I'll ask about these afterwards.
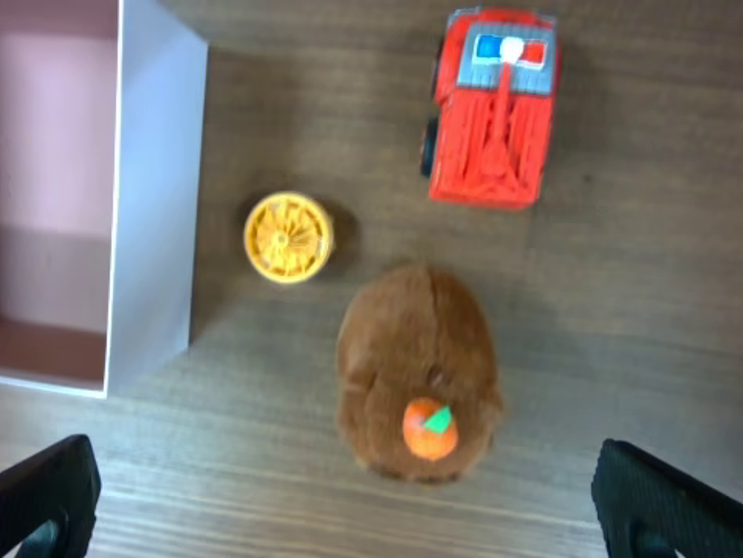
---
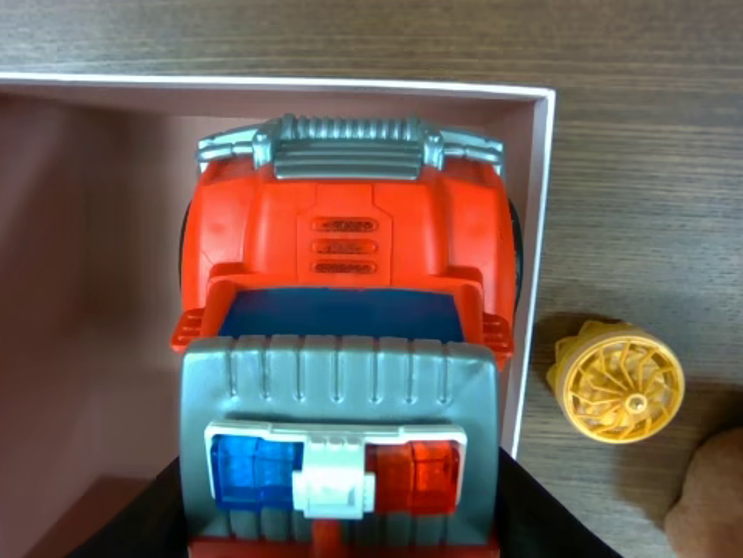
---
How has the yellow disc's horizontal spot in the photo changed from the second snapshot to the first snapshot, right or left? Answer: left
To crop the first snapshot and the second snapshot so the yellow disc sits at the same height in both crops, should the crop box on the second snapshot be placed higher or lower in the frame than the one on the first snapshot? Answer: lower
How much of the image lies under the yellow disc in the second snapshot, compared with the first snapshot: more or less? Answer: less
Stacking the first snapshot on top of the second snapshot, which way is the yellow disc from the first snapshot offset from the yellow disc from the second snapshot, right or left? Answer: left
